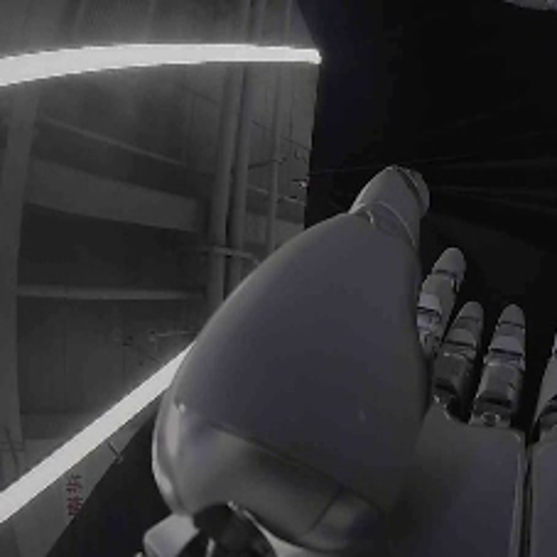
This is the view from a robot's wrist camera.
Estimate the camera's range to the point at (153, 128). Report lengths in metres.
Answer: 2.238 metres
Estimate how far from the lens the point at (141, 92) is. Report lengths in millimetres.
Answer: 2127 millimetres
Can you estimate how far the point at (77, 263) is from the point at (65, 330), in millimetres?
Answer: 375 millimetres
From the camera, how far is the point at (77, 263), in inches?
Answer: 81.1 inches
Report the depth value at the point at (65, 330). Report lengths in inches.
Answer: 82.6 inches
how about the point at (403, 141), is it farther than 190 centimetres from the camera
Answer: No
